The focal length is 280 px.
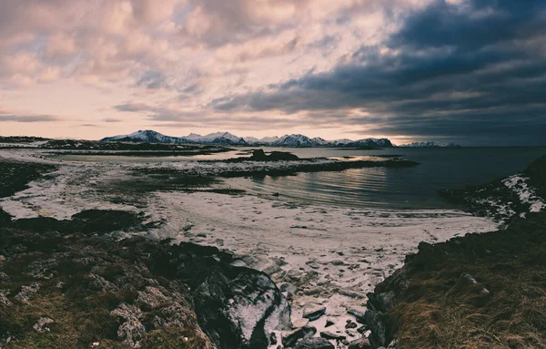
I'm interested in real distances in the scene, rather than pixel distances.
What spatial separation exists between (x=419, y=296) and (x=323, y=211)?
51.8ft

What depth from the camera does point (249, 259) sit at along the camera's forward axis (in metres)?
12.2

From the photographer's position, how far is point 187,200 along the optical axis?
25141 millimetres

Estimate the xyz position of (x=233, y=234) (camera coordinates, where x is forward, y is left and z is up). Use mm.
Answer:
(16328, 2272, -3447)

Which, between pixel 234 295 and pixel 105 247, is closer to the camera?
pixel 234 295

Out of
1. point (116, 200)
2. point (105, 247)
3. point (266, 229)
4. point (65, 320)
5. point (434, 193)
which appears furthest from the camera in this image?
point (434, 193)

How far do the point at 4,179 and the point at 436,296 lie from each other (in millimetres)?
41590

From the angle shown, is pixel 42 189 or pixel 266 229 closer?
pixel 266 229

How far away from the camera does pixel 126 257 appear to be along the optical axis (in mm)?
9789

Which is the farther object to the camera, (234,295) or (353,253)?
(353,253)

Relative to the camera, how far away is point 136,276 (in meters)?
7.88

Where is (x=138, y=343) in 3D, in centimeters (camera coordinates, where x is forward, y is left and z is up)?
(536, 253, -317)

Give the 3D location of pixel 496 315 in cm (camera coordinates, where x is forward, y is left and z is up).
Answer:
(562, -441, -278)

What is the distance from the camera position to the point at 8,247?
9.16 m

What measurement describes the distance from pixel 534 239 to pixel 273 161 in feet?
225

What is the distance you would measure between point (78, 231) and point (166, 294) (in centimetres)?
966

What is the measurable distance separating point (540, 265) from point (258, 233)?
39.7 ft

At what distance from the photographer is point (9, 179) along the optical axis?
31.5 metres

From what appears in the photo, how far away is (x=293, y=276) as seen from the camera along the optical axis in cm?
1098

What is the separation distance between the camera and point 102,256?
9125 millimetres

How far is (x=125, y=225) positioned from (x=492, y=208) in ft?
94.8

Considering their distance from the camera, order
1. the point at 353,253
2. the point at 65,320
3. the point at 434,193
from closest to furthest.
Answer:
the point at 65,320 < the point at 353,253 < the point at 434,193

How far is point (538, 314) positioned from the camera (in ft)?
17.4
